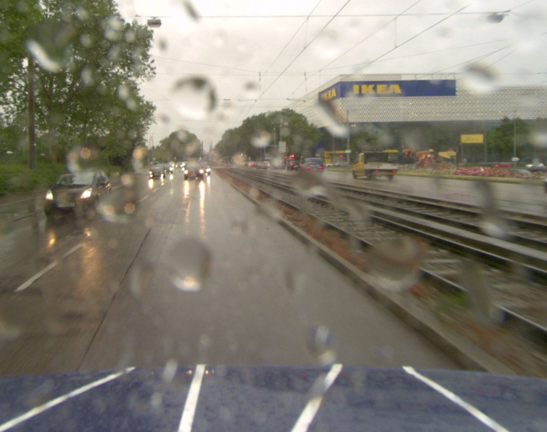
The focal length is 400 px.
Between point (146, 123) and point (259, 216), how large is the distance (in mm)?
50012

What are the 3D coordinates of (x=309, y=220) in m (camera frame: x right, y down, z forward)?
(0.85, 0.08, 11.10)

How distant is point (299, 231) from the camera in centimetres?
979

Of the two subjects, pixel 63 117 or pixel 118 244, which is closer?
pixel 118 244

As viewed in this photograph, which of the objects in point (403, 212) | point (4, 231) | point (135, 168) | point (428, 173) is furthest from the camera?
point (135, 168)

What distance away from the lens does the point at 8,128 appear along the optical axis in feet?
89.2

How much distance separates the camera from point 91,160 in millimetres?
42434

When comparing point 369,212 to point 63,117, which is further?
point 63,117

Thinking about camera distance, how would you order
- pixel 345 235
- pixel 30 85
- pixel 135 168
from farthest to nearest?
pixel 135 168 → pixel 30 85 → pixel 345 235

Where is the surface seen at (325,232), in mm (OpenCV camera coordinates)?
(1083, 342, 9692)

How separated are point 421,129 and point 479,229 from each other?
169ft

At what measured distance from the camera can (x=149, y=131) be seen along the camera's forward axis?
5527cm

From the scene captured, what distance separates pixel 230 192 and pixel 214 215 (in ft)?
27.8

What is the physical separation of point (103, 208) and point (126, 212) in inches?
65.2

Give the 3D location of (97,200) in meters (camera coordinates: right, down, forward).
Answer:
(-5.51, -0.44, 11.82)

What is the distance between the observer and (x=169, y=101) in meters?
24.6

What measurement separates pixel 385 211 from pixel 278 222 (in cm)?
524

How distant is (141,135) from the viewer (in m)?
54.8

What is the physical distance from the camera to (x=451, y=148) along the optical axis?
196 feet

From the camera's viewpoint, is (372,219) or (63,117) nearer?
(372,219)

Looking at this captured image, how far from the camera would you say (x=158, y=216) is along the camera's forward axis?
1220 centimetres

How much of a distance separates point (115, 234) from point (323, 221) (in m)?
5.98

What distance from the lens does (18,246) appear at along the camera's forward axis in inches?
314
